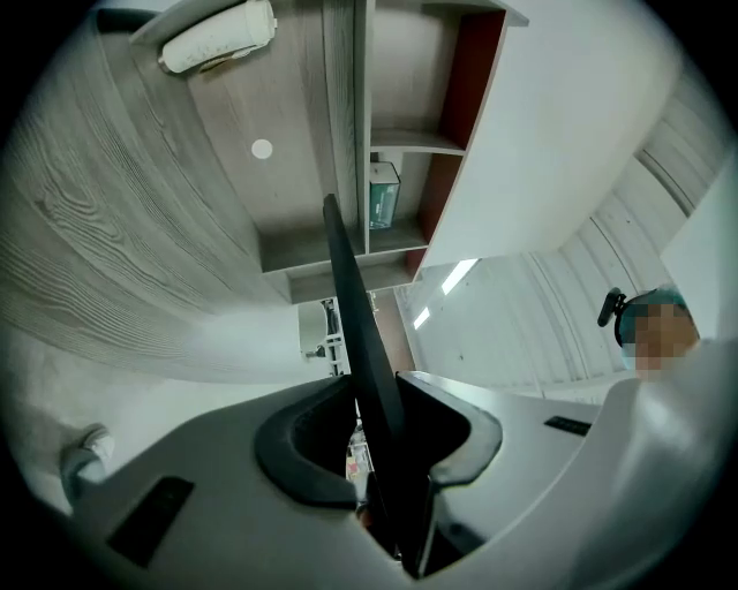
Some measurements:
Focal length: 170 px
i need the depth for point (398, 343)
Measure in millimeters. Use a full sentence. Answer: The distance from the camera to point (398, 343) is 4295 millimeters.
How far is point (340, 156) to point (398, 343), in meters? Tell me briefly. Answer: Straight-line distance, point (340, 156) to point (398, 343): 4.319 meters.
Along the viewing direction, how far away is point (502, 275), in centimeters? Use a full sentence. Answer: The z-distance from the camera to point (502, 275) is 207.5 centimeters.
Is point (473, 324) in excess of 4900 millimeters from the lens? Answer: no
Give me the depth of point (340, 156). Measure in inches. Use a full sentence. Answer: The camera is separated from point (340, 156) by 14.4 inches.
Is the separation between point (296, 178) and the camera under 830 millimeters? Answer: yes
